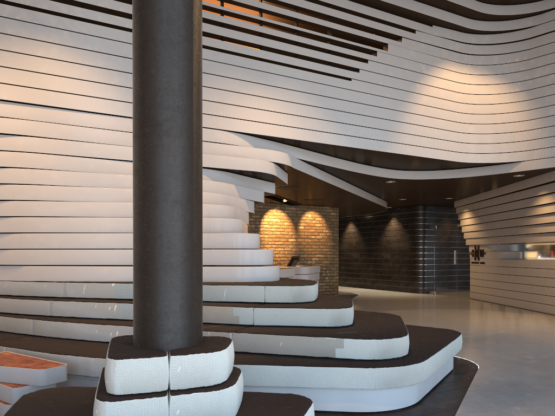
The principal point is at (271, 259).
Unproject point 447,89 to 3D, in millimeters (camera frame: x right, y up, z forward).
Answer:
(3144, 3049, 8536)

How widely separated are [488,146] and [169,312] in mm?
8105

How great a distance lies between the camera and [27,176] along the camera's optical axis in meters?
5.31

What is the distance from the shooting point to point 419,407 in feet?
12.4

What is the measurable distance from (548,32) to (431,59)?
2.06 metres

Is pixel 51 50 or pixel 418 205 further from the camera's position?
pixel 418 205

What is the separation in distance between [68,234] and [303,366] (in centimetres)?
319

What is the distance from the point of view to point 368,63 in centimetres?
765

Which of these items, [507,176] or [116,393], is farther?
[507,176]

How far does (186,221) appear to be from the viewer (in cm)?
251

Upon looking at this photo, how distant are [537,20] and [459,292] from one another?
7.39 metres

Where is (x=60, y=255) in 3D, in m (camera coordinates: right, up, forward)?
(-2.32, 0.05, 5.25)

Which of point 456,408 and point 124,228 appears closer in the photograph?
point 456,408

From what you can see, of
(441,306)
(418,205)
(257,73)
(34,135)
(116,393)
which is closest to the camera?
(116,393)

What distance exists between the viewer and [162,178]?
96.9 inches

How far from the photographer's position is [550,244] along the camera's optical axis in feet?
32.9

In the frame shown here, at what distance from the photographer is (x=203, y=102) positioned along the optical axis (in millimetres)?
6302

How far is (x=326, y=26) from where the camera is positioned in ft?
24.0

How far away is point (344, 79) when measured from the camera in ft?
24.8

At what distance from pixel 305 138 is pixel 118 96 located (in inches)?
106

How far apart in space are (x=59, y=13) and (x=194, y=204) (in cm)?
438

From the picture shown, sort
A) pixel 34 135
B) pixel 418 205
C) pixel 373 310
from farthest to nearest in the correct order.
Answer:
pixel 418 205, pixel 373 310, pixel 34 135

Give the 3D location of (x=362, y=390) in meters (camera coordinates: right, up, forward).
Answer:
(0.68, -0.98, 3.59)
